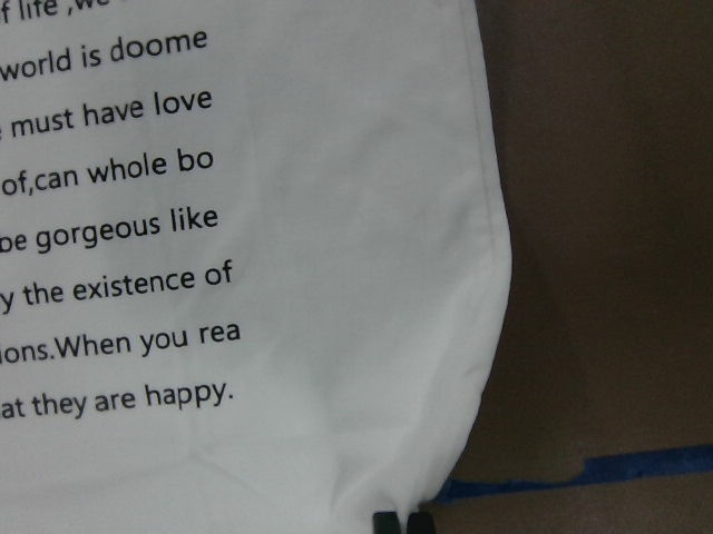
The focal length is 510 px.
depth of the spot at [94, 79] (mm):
197
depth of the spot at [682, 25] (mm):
180
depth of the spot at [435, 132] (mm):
187
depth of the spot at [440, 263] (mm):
188
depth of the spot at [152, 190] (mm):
197
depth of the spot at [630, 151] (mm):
183
